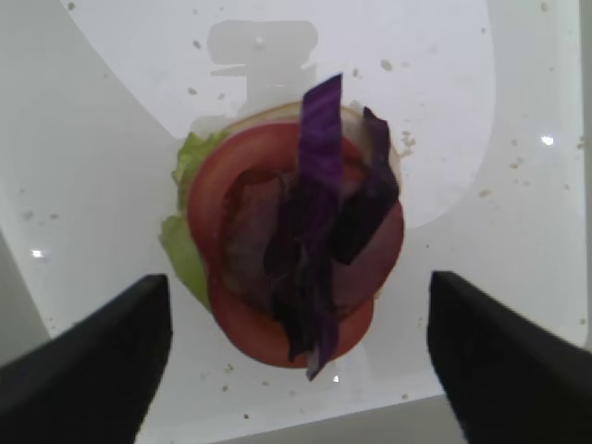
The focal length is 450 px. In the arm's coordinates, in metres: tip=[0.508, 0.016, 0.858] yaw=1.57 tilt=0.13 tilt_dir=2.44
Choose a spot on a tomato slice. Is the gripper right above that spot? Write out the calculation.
Tomato slice: at (244, 185)
Going straight down, the gripper lands at: (296, 284)
Error right in the picture: about -0.015 m
Error up in the picture: about 0.025 m
Picture right, in the arm's axes = (cos(yaw), sin(yaw)) = (cos(1.57), sin(1.57)) = (0.001, 1.000)
Picture up, in the arm's axes = (-sin(yaw), cos(yaw)) = (-1.000, 0.001)
Move = error right * picture right + error up * picture up = -0.015 * (0.001, 1.000) + 0.025 * (-1.000, 0.001) = (-0.025, -0.015) m
Target = tip + move = (0.508, 0.016) + (-0.025, -0.015) = (0.483, 0.001) m
Distance to move = sqrt((-0.025)^2 + (-0.015)^2) = 0.029 m
Lined up (within 0.02 m)? 0.029 >= 0.02, so no
